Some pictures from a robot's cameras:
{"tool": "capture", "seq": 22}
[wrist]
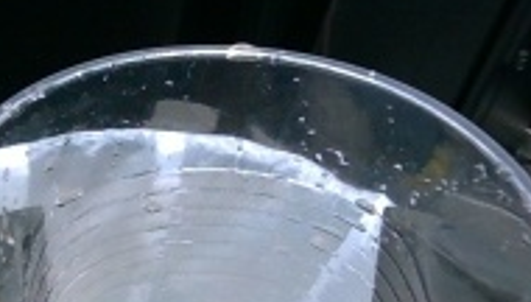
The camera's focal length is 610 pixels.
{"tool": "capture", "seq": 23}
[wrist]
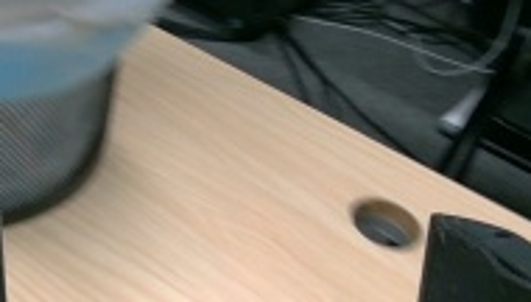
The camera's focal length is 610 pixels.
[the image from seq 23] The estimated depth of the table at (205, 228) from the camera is 0.4 m.
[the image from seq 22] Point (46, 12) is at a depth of 1.1 m.
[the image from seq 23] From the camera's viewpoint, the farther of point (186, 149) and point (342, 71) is point (342, 71).
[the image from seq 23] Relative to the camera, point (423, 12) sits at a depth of 2.4 m.
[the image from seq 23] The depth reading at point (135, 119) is 0.5 m.
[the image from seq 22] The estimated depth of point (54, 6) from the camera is 1.1 m.
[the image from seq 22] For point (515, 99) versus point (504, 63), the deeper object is point (515, 99).
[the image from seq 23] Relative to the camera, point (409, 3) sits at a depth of 2.4 m.
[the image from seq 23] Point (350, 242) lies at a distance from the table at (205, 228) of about 0.1 m.
